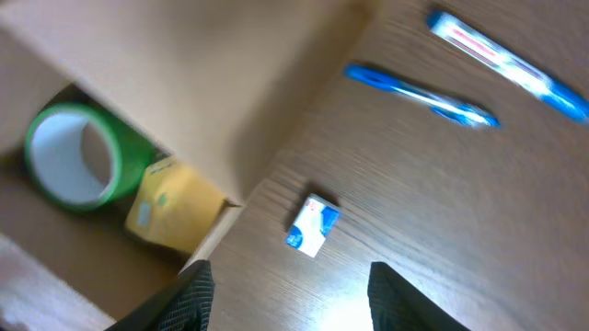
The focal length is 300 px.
[request] If a hand at the photo's centre reaches for the green tape roll, does it go right or left?
A. right B. left
[reply] B
[request] If the green tape roll were slid left in the camera's view with the gripper held still, would the two get closer?
A. yes B. no
[reply] B
